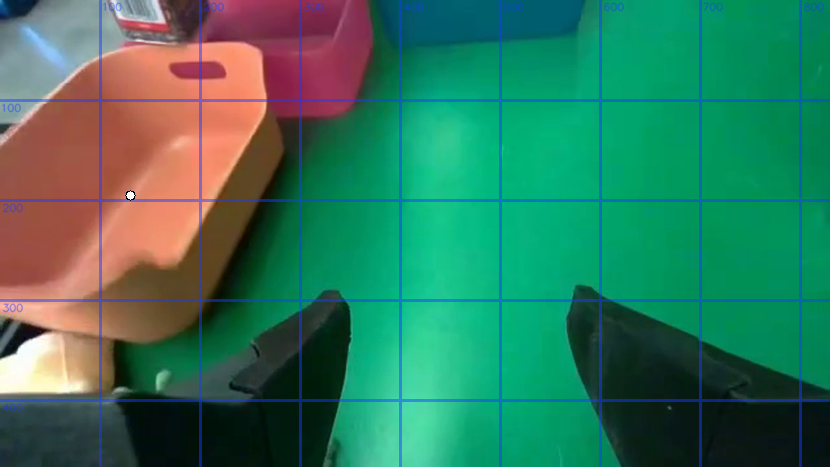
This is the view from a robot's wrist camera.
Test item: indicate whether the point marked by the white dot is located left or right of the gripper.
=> Left.
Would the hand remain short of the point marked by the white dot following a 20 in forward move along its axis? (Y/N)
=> N.
